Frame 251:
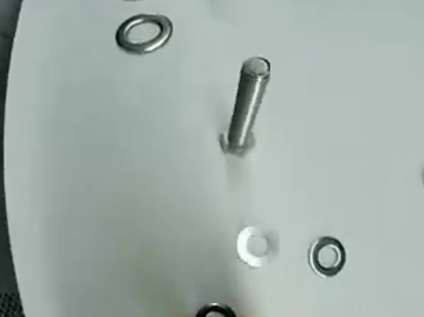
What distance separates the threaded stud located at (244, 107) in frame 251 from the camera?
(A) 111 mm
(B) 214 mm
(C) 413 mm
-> A
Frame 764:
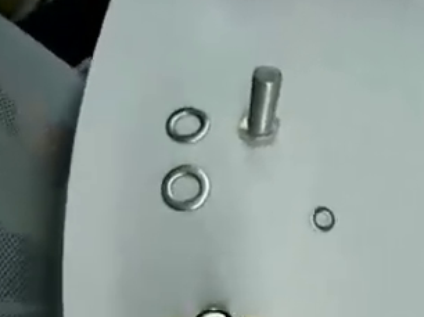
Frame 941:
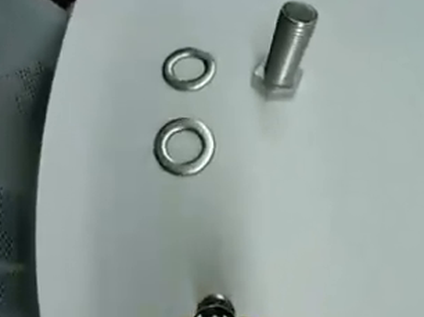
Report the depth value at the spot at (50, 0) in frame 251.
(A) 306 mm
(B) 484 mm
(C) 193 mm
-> C
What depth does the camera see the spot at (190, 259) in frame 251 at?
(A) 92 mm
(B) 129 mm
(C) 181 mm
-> B
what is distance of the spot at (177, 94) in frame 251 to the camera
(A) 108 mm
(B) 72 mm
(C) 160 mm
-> C
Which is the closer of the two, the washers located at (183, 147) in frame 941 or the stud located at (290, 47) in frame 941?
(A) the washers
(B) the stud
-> B
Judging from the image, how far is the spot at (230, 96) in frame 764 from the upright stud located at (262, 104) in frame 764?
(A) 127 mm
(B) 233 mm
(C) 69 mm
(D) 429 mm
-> C
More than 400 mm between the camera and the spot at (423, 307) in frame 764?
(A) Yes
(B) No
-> B
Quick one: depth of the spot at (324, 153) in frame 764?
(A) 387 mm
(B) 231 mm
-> B
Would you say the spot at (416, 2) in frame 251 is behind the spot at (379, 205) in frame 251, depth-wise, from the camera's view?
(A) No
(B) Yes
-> B
